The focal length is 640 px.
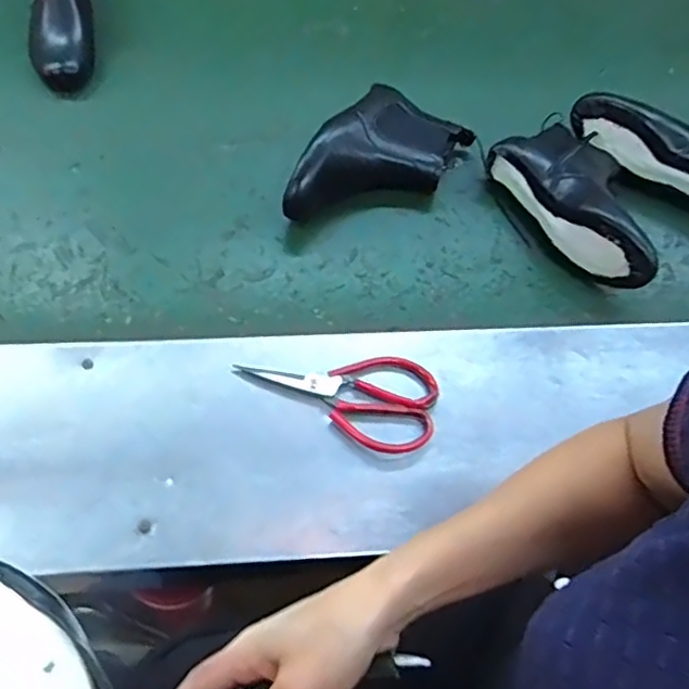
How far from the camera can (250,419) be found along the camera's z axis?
631mm

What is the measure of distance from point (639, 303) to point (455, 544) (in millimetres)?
499

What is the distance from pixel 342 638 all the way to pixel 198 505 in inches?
11.17

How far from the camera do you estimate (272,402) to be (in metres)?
0.640

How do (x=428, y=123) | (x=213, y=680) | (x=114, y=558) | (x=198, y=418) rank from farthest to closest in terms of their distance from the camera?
(x=428, y=123) → (x=198, y=418) → (x=114, y=558) → (x=213, y=680)

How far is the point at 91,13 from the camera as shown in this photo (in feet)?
3.056

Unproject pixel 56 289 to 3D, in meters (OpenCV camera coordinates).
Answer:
(-0.327, -0.063, 0.723)

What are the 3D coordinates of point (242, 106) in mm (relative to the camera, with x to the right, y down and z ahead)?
(-143, -334, 897)

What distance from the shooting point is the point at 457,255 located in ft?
2.604

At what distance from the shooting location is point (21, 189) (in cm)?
79.6

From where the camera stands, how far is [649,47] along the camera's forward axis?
119.5 centimetres

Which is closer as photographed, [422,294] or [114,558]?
[114,558]

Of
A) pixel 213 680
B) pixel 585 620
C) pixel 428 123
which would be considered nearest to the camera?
pixel 585 620

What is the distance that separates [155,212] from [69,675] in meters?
0.552

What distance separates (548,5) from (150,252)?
2.885ft

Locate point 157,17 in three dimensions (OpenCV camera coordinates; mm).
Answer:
(-282, -493, 962)

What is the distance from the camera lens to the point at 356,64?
101.1cm

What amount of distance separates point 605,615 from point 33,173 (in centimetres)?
80.9

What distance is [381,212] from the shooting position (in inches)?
31.81

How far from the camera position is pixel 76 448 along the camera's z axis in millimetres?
602

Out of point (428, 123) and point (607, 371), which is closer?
point (607, 371)

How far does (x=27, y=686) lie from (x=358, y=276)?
51.9 centimetres

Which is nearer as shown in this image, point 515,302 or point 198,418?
point 198,418
